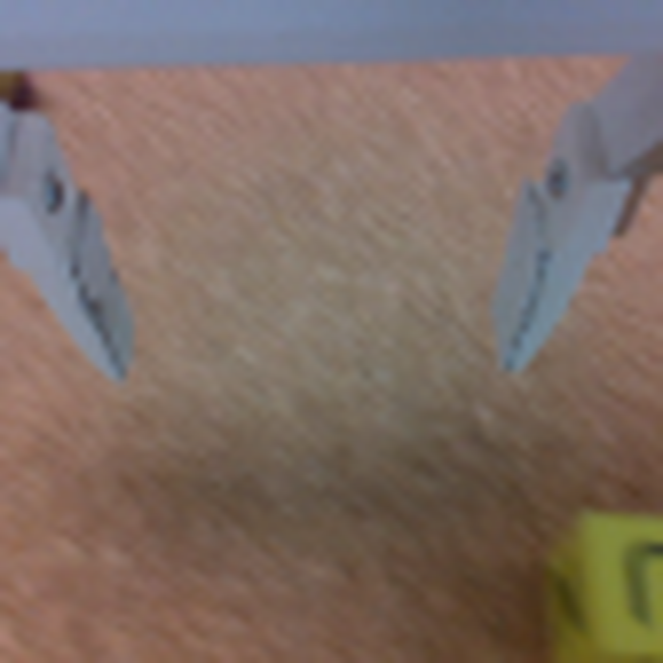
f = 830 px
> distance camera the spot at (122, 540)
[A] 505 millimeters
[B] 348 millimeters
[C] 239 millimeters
[C] 239 millimeters
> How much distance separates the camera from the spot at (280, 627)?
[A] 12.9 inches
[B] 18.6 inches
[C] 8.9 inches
[C] 8.9 inches
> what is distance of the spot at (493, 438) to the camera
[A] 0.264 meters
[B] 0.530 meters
[A] 0.264 meters
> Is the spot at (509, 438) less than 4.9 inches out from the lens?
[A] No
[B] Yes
[A] No
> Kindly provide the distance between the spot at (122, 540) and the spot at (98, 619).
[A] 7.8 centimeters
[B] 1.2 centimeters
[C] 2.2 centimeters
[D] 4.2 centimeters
[C] 2.2 centimeters
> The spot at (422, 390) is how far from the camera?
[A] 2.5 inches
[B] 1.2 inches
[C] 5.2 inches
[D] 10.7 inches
[D] 10.7 inches
